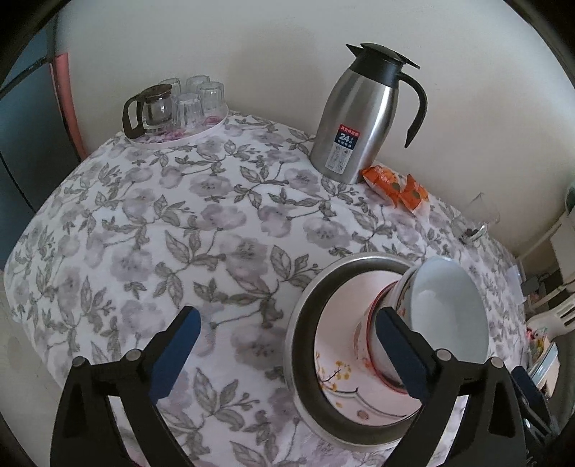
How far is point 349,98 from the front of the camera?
0.285 metres

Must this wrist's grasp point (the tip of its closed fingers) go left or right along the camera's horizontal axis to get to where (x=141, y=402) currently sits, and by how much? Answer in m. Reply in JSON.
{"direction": "left", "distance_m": 0.044}

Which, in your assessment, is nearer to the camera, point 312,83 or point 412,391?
point 412,391

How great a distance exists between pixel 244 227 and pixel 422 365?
284 millimetres

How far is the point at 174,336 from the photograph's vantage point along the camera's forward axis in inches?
3.14

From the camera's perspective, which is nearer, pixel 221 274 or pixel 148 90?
pixel 221 274

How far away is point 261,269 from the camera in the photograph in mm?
285

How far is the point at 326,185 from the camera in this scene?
39.4 cm

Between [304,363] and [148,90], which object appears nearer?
[304,363]

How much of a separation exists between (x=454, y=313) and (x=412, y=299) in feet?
0.275

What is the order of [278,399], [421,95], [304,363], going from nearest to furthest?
[304,363]
[278,399]
[421,95]

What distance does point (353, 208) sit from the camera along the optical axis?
1.229ft

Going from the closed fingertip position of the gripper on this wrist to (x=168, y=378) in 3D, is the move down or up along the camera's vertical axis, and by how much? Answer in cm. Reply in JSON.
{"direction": "down", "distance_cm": 1.9}

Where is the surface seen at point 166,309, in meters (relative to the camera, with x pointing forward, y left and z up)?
(0.233, 0.146, -0.076)

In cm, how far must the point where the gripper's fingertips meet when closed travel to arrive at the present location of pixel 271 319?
13.5

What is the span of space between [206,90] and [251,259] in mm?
404

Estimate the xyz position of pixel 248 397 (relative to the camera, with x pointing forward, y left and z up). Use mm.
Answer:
(200, 42, -166)

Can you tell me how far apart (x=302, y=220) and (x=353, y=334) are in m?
0.189

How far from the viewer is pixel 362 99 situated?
0.276 m

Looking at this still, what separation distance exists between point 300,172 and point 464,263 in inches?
15.87

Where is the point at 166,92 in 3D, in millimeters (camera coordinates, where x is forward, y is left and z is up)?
(343, 265, 341)

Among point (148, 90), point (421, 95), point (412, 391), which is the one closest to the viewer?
point (412, 391)

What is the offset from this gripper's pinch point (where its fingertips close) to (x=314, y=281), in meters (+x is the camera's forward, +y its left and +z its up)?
(0.092, -0.029, -0.001)

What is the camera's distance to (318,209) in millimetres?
359

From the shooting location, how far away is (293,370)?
176 millimetres

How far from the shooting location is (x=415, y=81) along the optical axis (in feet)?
0.767

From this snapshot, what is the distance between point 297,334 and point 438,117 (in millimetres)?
530
